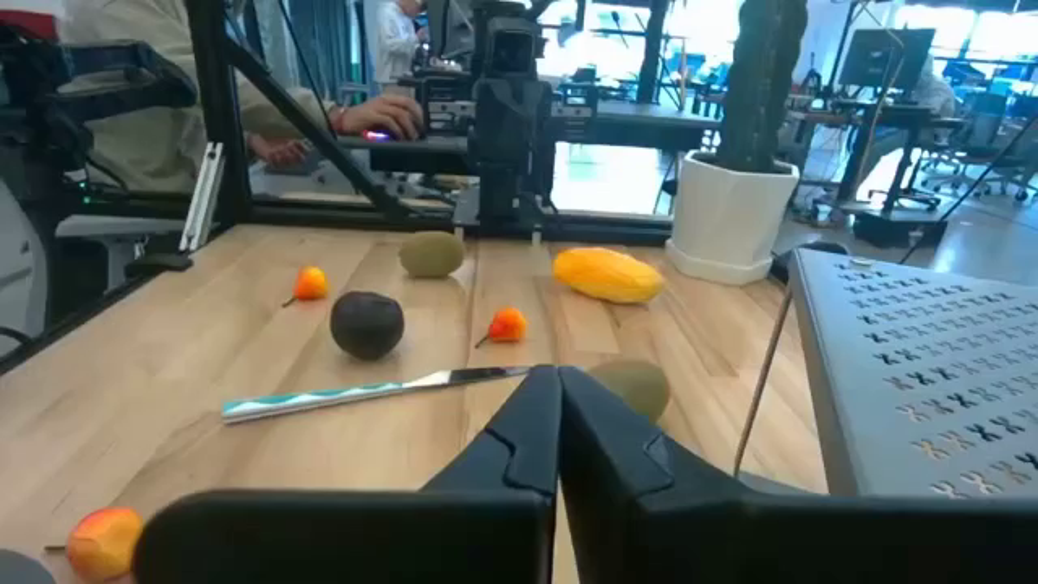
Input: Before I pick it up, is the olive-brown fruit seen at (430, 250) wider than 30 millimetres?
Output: yes
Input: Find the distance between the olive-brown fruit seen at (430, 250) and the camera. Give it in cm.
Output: The olive-brown fruit seen at (430, 250) sits about 58.3 centimetres away.
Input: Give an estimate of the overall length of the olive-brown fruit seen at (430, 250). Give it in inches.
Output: It's about 2.8 inches long.
